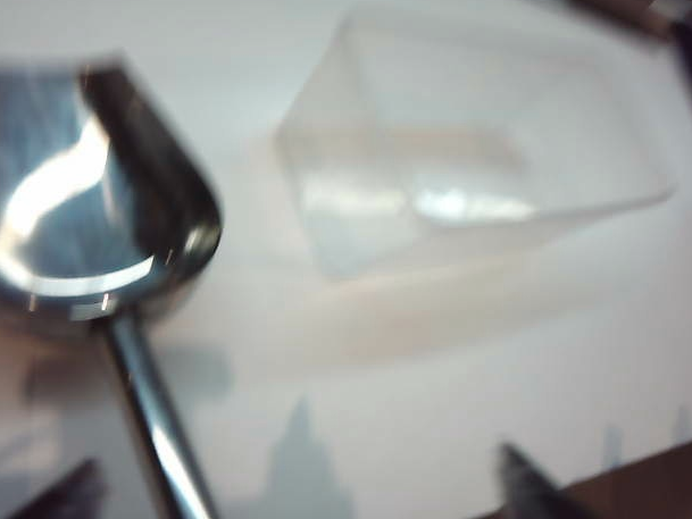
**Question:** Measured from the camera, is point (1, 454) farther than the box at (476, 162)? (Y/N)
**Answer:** N.

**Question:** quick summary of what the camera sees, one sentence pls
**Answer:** A blurry view of a shiny metal scoop-like utensil on the left and a see-through plastic container on the right, on a white surface with dark gripper tips at the bottom edge.

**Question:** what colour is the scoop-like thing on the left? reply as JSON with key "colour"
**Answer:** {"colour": "silver"}

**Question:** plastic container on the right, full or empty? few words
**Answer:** looks empty

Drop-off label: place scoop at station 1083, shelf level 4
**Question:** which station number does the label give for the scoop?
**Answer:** The label says the scoop goes to station 1083.

